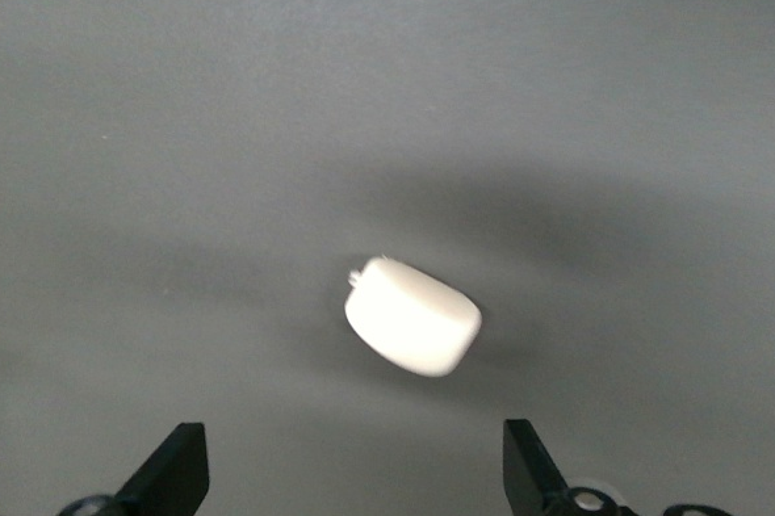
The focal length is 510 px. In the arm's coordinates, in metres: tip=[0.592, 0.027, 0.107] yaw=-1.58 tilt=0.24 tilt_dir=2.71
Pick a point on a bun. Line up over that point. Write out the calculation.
Bun: pixel (415, 319)
Going straight down, the gripper lands at: (385, 333)
Gap right in the image ≈ 0.015 m
Gap up in the image ≈ 0.006 m
Image right, in the arm's axes = (cos(yaw), sin(yaw)) = (cos(-1.58), sin(-1.58)) = (-0.009, -1.000)
Image up, in the arm's axes = (-sin(yaw), cos(yaw)) = (1.000, -0.009)
Move = gap right × image right + gap up × image up = 0.015 × (-0.009, -1.000) + 0.006 × (1.000, -0.009) = (0.006, -0.015) m
Target = tip + move = (0.592, 0.027) + (0.006, -0.015) = (0.598, 0.012) m
Length of the move = √(0.006² + (-0.015)²) = 0.016 m
Lined up before the move (within 0.02 m)? 0.016 < 0.02, so yes
